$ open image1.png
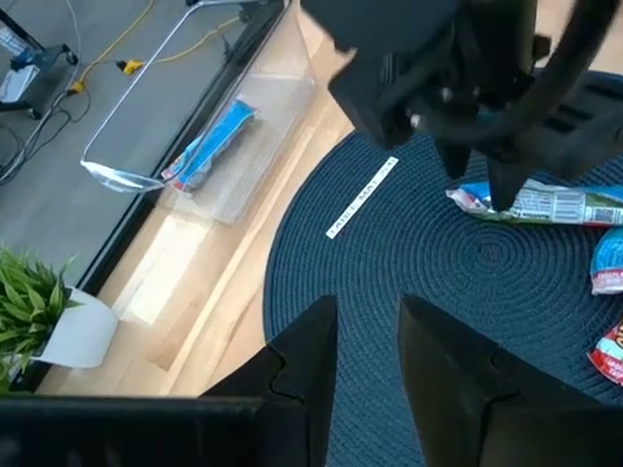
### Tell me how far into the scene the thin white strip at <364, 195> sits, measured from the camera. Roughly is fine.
approx. 39 cm

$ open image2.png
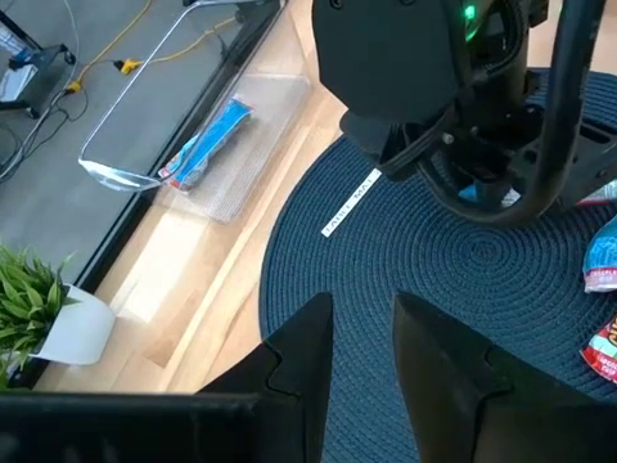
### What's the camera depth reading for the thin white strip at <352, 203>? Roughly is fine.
approx. 38 cm

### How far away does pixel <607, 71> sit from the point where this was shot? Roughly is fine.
approx. 36 cm

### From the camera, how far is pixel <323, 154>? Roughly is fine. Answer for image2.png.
approx. 43 cm

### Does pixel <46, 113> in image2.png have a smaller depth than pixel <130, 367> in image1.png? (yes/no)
no

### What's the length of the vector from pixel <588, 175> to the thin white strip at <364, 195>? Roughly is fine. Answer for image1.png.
approx. 18 cm

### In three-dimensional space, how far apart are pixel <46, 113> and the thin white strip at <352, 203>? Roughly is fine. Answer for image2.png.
approx. 324 cm

